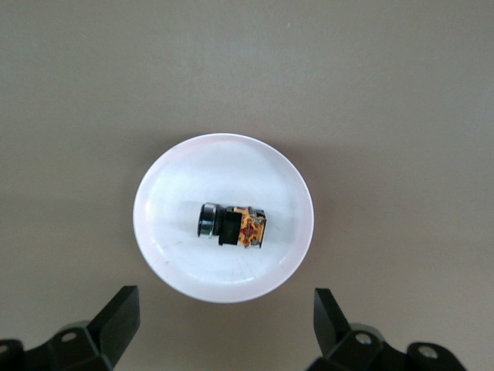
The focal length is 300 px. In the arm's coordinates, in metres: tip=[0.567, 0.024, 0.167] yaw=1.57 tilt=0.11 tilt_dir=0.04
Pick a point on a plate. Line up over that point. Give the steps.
Plate: pixel (224, 169)
Going straight down, the gripper lands at: (235, 216)
Gap right in the image ≈ -0.012 m
Gap up in the image ≈ 0.043 m
Image right, in the arm's axes = (cos(yaw), sin(yaw)) = (cos(1.57), sin(1.57)) = (0.001, 1.000)
Image up, in the arm's axes = (-sin(yaw), cos(yaw)) = (-1.000, 0.001)
Move = gap right × image right + gap up × image up = -0.012 × (0.001, 1.000) + 0.043 × (-1.000, 0.001) = (-0.043, -0.012) m
Goal = tip + move = (0.567, 0.024) + (-0.043, -0.012) = (0.524, 0.012) m
Length of the move = √((-0.043)² + (-0.012)²) = 0.045 m
Lined up already (within 0.02 m)? 0.045 ≥ 0.02, so no
